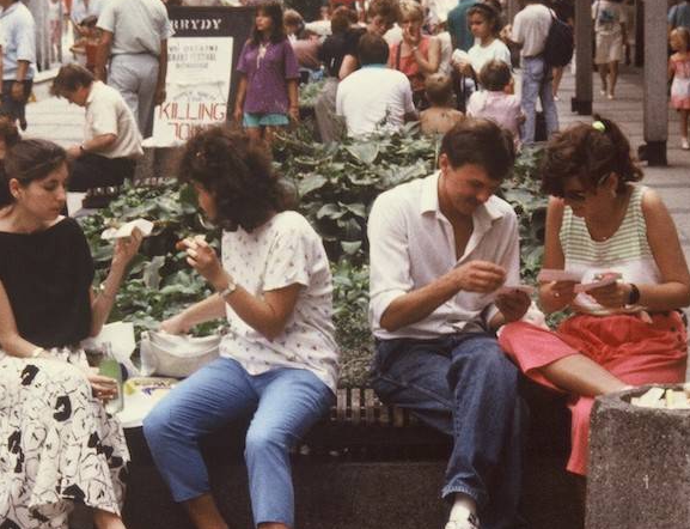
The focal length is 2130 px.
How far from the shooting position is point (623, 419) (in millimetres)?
5405

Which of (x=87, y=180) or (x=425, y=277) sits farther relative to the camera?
(x=87, y=180)

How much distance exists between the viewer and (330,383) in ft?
20.0

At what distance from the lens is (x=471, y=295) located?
247 inches

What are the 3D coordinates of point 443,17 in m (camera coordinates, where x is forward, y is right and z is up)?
(28.54, 1.31, 3.30)

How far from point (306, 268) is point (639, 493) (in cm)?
124

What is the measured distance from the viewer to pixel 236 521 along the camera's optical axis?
6.16 metres

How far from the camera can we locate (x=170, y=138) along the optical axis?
16.5 metres

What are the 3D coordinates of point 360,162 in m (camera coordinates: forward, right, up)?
(10.84, 0.08, 0.52)

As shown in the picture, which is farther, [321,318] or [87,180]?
[87,180]

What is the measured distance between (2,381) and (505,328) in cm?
143

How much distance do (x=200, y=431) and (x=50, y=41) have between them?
34.1 metres

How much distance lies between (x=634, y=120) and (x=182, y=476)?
1865 centimetres

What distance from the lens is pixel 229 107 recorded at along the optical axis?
1670 centimetres

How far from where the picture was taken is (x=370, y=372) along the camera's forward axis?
6.52m

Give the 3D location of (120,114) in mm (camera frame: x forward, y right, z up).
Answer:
(11890, -1258, 840)

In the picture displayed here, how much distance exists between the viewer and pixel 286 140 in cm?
1182

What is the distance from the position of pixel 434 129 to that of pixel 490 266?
673 centimetres

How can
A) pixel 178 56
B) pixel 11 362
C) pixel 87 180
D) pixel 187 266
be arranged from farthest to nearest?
1. pixel 178 56
2. pixel 87 180
3. pixel 187 266
4. pixel 11 362

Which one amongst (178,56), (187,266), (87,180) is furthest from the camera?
(178,56)

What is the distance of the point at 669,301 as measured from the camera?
238 inches

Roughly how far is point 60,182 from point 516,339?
138 cm
